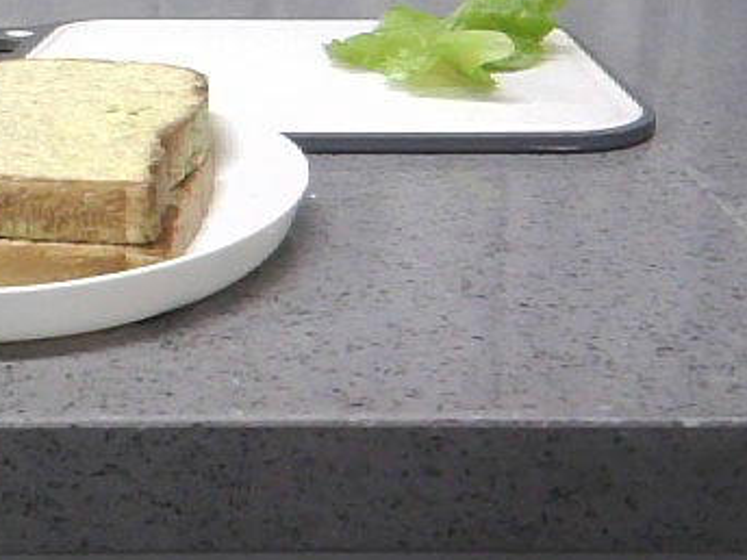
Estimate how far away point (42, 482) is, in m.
0.264
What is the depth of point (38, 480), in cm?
26.4
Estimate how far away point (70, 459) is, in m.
0.262
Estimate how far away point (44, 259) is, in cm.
29.9
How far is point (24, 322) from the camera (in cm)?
27.9
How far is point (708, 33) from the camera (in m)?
0.856
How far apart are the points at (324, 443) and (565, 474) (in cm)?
6.0
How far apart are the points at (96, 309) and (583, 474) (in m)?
0.133
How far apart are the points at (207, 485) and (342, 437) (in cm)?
3.6
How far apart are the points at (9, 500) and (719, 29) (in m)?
0.755
